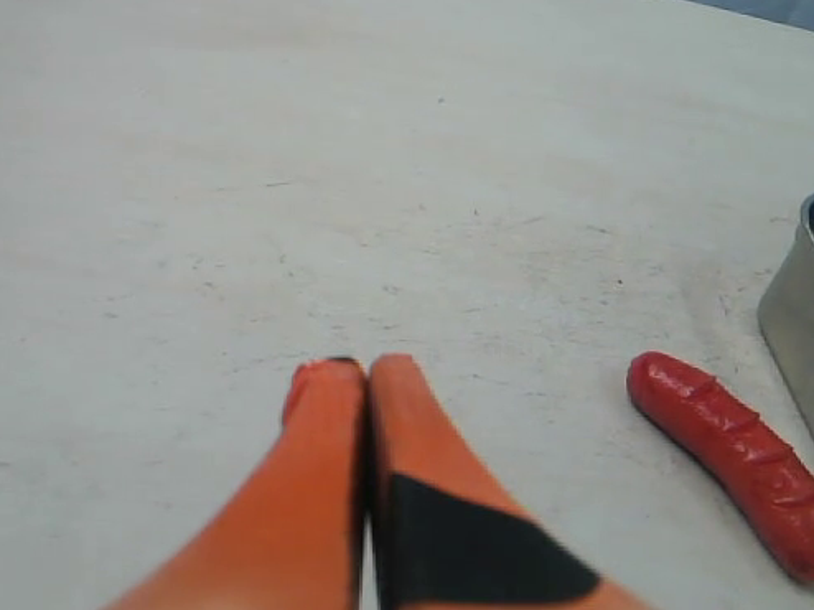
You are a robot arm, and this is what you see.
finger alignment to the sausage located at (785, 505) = 146 millimetres right, 125 millimetres down
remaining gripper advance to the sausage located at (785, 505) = 128 millimetres
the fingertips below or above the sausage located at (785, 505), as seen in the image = above
